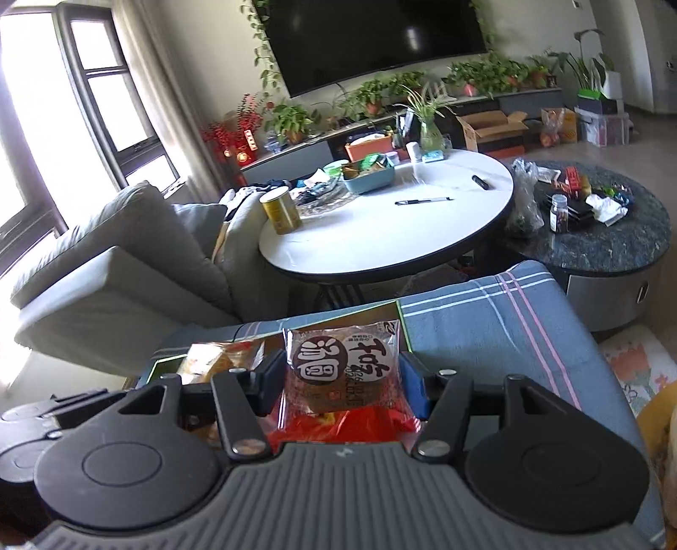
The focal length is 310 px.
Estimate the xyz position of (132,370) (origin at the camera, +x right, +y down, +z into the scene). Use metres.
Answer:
(-0.575, 0.245, 0.698)

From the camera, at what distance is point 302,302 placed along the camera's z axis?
1.126 m

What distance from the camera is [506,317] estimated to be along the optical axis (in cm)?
27.9

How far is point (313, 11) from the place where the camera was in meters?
1.592

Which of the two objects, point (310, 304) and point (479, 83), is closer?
point (310, 304)

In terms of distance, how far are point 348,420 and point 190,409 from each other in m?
0.114

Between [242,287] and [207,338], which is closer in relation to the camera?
[207,338]

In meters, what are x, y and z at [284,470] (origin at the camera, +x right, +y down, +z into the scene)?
(-0.010, 0.035, 0.049)

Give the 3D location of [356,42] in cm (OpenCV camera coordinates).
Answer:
(10.4, -169.4, 176.2)

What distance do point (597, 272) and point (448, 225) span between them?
34.2cm

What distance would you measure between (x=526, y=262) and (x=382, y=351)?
30.3 cm

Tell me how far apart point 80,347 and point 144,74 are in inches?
76.92

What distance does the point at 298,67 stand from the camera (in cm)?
186.2

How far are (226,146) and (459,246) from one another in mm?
2015

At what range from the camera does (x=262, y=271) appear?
84.7 cm

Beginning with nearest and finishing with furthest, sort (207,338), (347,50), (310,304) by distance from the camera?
(207,338), (310,304), (347,50)

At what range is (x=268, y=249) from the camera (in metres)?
0.823

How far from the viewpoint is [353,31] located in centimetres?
170.4

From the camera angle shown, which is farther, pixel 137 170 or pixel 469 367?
pixel 137 170

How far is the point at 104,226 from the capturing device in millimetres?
434

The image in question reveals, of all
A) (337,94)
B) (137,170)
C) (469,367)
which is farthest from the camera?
(337,94)

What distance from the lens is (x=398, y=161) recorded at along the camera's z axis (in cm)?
101.0

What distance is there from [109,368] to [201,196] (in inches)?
64.91
